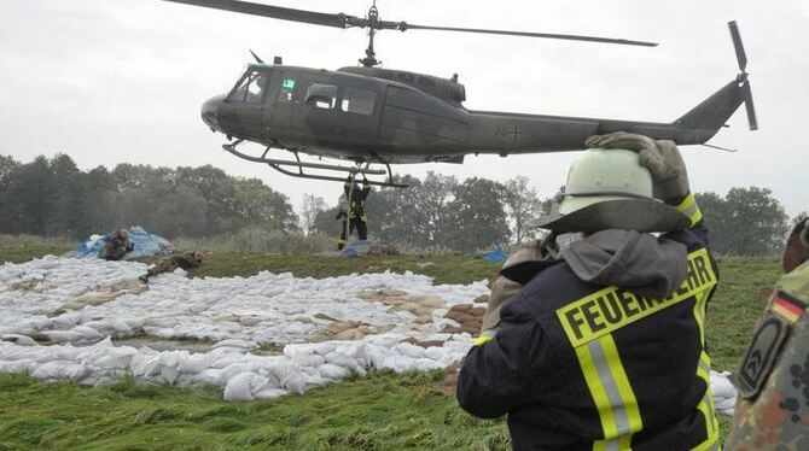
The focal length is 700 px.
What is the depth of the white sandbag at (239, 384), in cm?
469.9
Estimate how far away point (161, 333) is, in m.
6.95
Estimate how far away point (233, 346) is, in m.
6.25
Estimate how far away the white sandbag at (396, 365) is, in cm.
544.1
